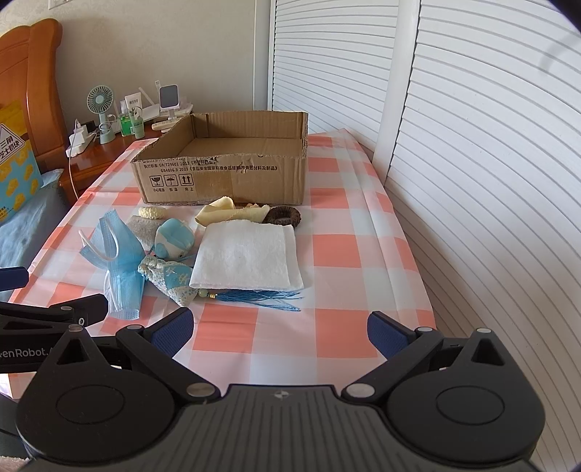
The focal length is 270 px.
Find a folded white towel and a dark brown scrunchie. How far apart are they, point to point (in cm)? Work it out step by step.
Folded white towel: at (249, 256), depth ≈ 29.1 cm
Dark brown scrunchie: at (283, 216), depth ≈ 36.8 cm
Difference across the image ≈ 6.4 cm
Depth difference = 36.8 - 29.1 = 7.7 cm
Straight-line distance = √(difference across the image² + depth difference²) = √(6.4² + 7.7²) = 10.0 cm
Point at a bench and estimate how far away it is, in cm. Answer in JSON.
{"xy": [349, 261], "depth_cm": 31.1}
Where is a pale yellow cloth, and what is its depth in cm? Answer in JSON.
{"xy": [229, 214], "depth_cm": 33.2}
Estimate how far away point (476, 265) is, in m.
0.347
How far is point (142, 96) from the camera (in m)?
0.864
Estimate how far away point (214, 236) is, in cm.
30.9
